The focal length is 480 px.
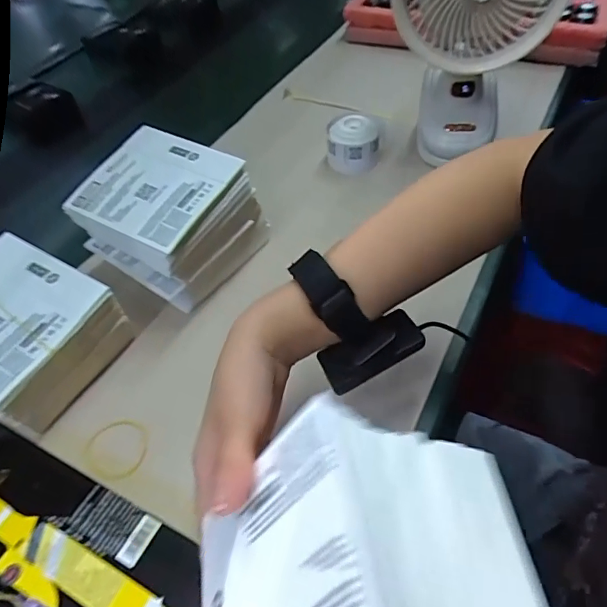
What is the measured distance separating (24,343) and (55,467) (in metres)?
0.096

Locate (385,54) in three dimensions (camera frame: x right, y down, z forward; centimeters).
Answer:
(13.4, -40.8, 78.7)

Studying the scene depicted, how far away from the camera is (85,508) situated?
1.120ft

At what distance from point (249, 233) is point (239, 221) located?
0.101 ft

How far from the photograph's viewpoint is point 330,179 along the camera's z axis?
0.599 metres

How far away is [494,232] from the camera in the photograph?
1.021 feet

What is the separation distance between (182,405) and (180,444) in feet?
0.107

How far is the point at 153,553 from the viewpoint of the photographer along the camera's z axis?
1.049 feet

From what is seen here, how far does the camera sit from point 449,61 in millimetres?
485

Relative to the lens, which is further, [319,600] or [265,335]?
[265,335]

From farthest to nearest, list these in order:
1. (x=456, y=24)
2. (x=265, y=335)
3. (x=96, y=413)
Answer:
1. (x=456, y=24)
2. (x=96, y=413)
3. (x=265, y=335)

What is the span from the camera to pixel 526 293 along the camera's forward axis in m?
0.502

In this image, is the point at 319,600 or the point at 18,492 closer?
the point at 319,600

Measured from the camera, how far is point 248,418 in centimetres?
24.5

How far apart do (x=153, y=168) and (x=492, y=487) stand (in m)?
0.368

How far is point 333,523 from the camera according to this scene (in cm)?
17.2

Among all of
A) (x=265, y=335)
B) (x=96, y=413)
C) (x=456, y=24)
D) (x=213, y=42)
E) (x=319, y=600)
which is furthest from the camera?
(x=213, y=42)

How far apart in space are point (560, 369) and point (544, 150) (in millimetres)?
350

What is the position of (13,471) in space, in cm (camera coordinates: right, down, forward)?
(-21.8, 12.7, 36.2)

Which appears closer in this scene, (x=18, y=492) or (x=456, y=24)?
(x=18, y=492)

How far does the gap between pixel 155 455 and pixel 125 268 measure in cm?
17.6

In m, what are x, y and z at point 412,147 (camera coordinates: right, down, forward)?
(0.130, -0.187, 0.576)

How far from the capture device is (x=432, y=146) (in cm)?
55.9
